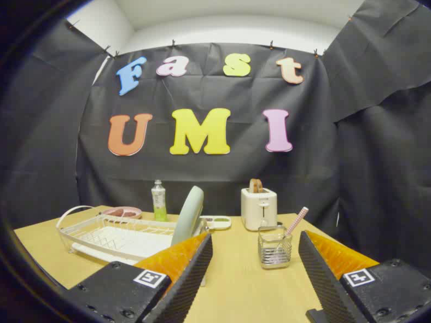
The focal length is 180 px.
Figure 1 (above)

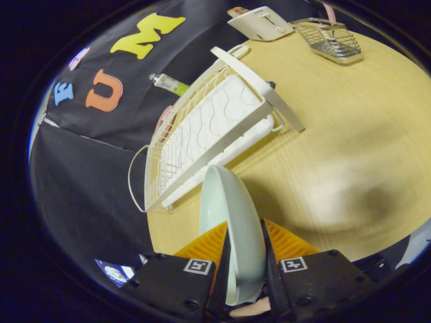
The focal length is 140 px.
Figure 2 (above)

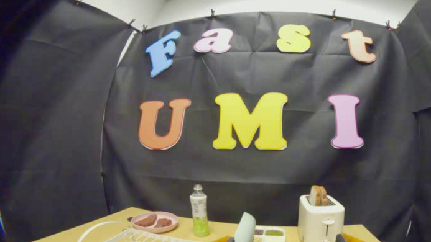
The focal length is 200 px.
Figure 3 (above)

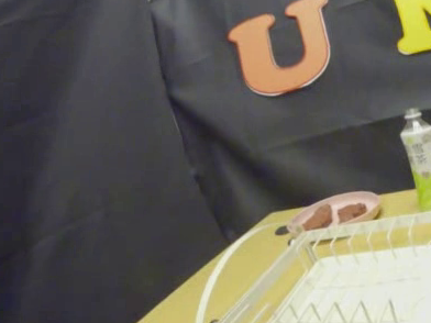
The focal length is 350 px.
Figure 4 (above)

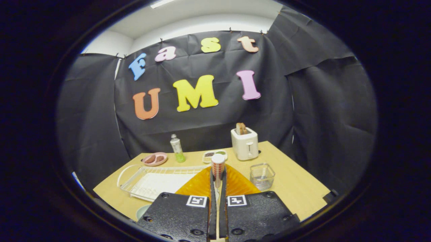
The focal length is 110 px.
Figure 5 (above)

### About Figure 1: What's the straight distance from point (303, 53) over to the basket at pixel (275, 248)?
60.5 in

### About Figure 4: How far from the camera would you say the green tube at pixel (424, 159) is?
20.5 in

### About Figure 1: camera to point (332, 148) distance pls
37.6 in

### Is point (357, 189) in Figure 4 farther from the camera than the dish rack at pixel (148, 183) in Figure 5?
yes

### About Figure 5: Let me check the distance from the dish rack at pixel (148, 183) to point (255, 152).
23.8 in

